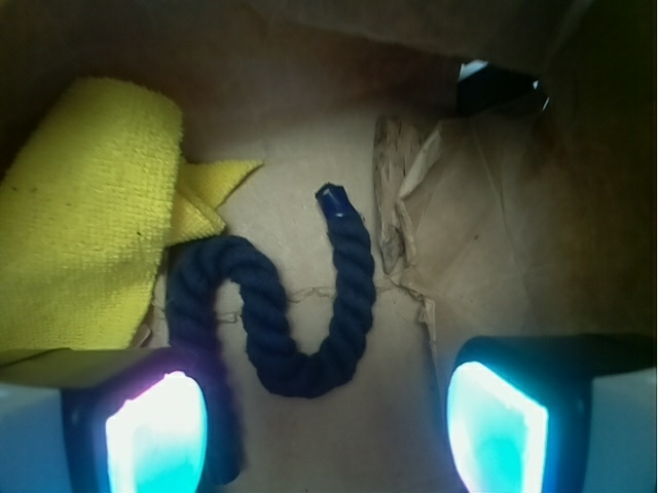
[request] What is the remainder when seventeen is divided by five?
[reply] The remainder is two.
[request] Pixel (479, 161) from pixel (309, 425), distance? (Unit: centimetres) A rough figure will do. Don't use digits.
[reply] Fourteen centimetres
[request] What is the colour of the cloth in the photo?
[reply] Yellow
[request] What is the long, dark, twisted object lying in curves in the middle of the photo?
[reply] A piece of rope
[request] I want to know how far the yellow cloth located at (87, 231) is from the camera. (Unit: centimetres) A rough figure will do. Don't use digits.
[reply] Eleven centimetres
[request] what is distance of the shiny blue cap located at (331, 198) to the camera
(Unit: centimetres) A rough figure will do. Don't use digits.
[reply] Fifteen centimetres
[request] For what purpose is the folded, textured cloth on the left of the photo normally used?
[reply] Wiping and cleaning surfaces
